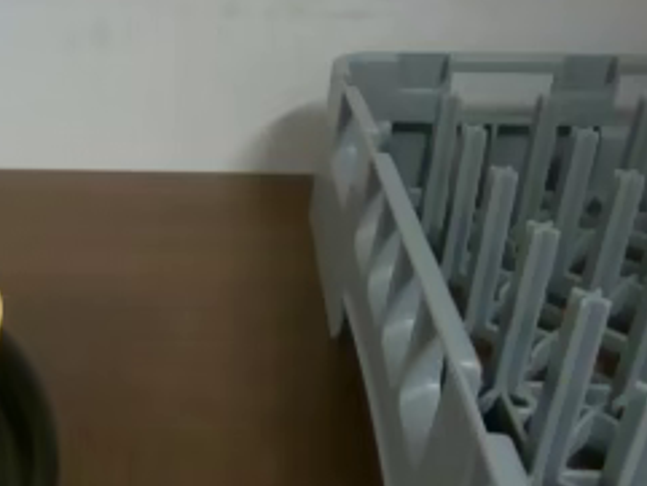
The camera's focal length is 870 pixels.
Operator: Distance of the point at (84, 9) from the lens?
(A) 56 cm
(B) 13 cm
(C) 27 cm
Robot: A
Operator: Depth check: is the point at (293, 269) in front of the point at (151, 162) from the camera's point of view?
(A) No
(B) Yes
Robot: B
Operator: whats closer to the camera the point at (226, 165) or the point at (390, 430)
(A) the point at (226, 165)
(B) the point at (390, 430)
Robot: B
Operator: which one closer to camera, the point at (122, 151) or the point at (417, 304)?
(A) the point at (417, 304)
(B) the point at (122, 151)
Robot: A
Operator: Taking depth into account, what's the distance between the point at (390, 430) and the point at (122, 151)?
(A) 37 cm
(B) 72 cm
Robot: A
